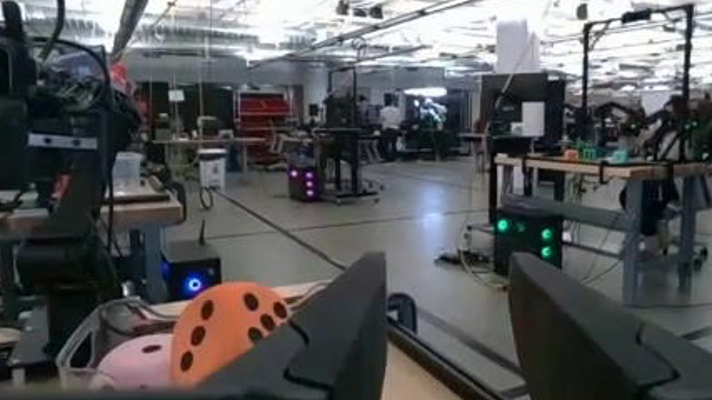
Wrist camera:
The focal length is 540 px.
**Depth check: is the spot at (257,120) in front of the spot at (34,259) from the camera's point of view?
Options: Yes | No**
No

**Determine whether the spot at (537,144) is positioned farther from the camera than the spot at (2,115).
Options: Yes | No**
Yes

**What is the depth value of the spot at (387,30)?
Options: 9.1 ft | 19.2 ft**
19.2 ft

